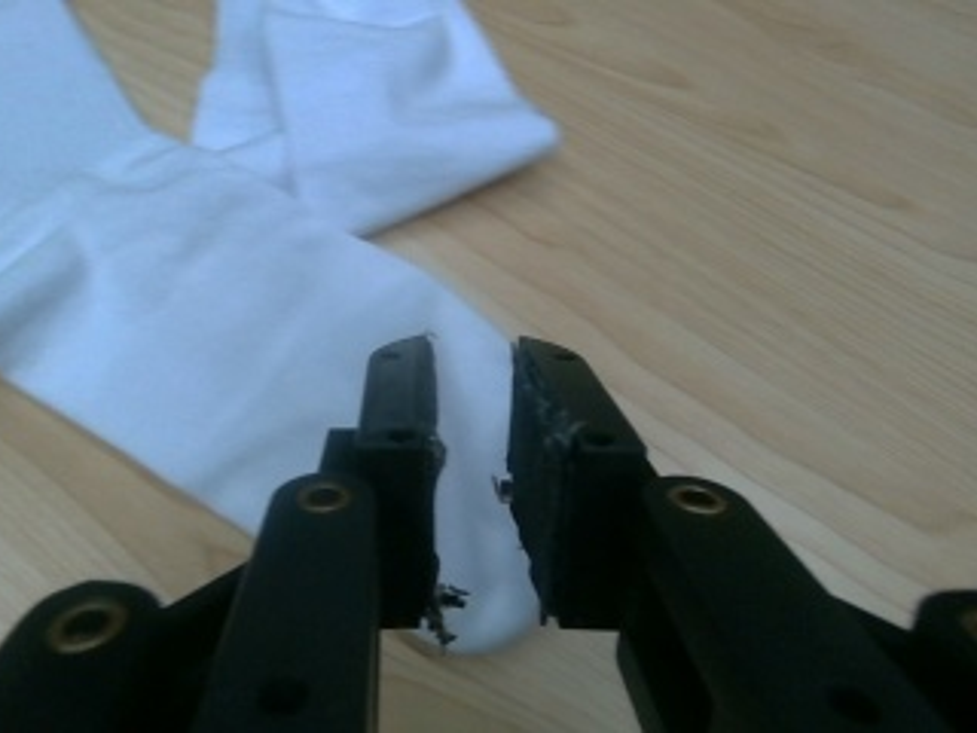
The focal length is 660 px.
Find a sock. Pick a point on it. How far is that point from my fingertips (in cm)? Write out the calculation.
Where the fingertips would meet: at (456, 417), depth ≈ 11.2 cm
Sock: at (364, 105), depth ≈ 18.8 cm
Ahead = object depth − fingertip depth = 18.8 − 11.2 = 7.6 cm
Right of the fingertips ≈ -2.0 cm
Down from the fingertips ≈ -8.3 cm
Total distance = √(ahead² + right² + down²) = √(7.6² + (-2.0)² + (-8.3)²) = 11.4 cm
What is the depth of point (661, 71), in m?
0.242
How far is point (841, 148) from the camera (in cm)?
23.4
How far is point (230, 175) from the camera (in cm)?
18.7
